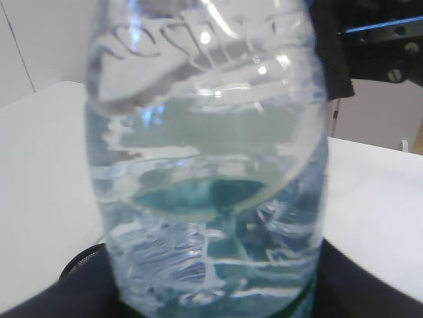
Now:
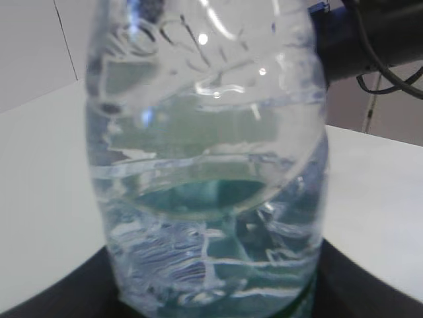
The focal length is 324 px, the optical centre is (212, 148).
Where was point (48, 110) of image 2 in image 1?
[1, 124]
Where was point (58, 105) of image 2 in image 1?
[12, 119]
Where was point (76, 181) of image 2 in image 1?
[29, 200]
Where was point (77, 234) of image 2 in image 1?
[28, 258]
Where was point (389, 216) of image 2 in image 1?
[348, 220]
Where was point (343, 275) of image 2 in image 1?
on the gripper
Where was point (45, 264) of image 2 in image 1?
out of view
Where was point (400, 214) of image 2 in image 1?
[359, 217]
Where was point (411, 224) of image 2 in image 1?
[369, 227]
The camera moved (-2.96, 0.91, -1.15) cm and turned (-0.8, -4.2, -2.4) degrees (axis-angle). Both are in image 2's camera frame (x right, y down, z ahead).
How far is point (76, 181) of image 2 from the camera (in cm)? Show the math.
Same point in image 1: (29, 200)
Lens distortion: small
Corrected for the turn = (29, 200) rotated by (0.8, 4.2, 2.4) degrees = (58, 187)
Disparity in x = 58 − 76 = -18 px
Pixels from centre = 58 − 212 = -154 px
Depth = (focal length × move right − pixels from centre × move ahead) ÷ disparity = (324 × (-2.96) − (-154) × (-1.15)) ÷ (-18) = (-959.04 − 177.1) ÷ (-18) = -1136.14 ÷ (-18) = 63.1 cm
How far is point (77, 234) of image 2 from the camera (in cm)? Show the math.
Same point in image 1: (28, 258)
Lens distortion: small
Corrected for the turn = (28, 258) rotated by (0.8, 4.2, 2.4) degrees = (55, 242)
Disparity in x = 55 − 77 = -22 px
Pixels from centre = 55 − 212 = -157 px
Depth = (focal length × move right − pixels from centre × move ahead) ÷ disparity = (324 × (-2.96) − (-157) × (-1.15)) ÷ (-22) = (-959.04 − 180.55) ÷ (-22) = -1139.59 ÷ (-22) = 51.8 cm
